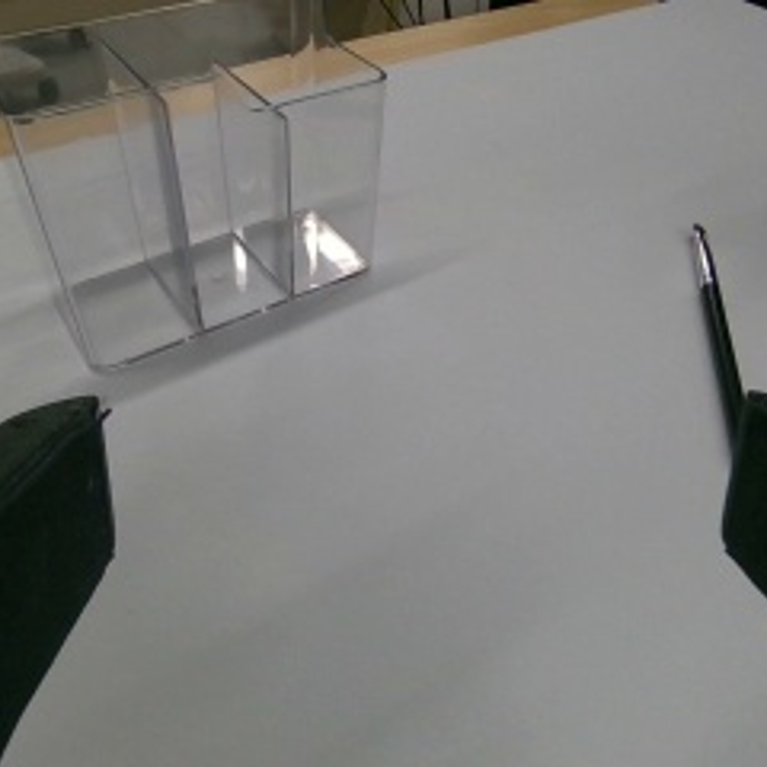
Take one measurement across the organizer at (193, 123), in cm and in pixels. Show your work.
True size ≈ 12.6 cm
Edge pixels: (34, 210), (384, 78)
Size in pixels = sqrt((384 - 34)^2 + (210 - 78)^2) = 374 px
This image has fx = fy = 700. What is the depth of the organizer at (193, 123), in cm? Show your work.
Distance from the camera = focal length * true size / size in pixels = 700 * 12.6 / 374 = 23.6 cm
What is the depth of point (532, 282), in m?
0.305
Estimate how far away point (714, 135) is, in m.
0.408
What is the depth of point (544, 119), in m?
0.415
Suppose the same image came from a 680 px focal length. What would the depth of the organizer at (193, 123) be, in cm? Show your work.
Distance from the camera = focal length * true size / size in pixels = 680 * 12.6 / 374 = 22.9 cm
